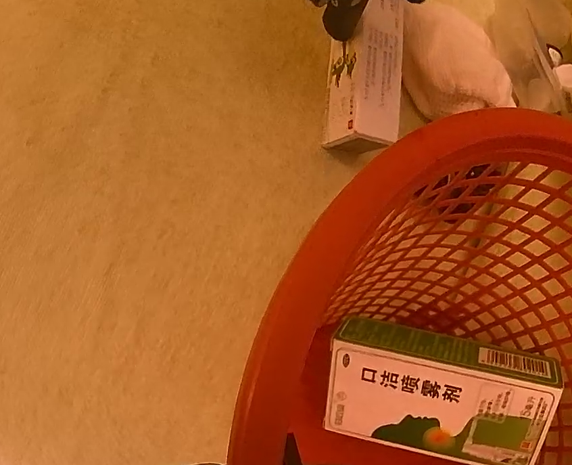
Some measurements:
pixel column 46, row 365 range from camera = 222 mm
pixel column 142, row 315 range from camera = 237 mm
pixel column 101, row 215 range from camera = 230 mm
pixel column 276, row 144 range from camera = 264 mm
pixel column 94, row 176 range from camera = 230 mm
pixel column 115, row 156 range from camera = 234 mm
